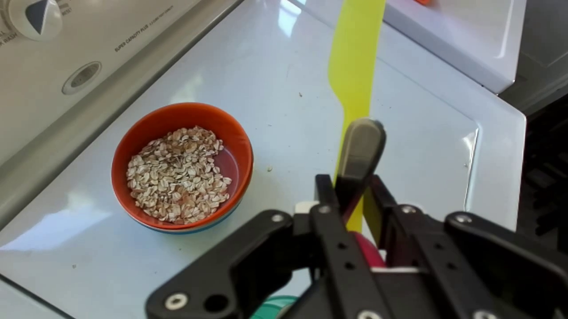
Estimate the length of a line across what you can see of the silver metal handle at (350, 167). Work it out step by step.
True size ≈ 1.6 cm
Edges: (338, 165), (372, 173)
Size in pixels = √((372 − 338)² + (173 − 165)²) = 35 px
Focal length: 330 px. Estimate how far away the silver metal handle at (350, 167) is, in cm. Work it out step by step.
Depth = focal length × true size / size in pixels = 330 × 1.6 / 35 = 15.1 cm
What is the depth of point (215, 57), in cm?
44.0
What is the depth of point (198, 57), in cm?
43.3
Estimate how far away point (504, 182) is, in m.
0.505
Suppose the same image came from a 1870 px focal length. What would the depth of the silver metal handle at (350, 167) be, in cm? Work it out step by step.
Depth = focal length × true size / size in pixels = 1870 × 1.6 / 35 = 85.5 cm
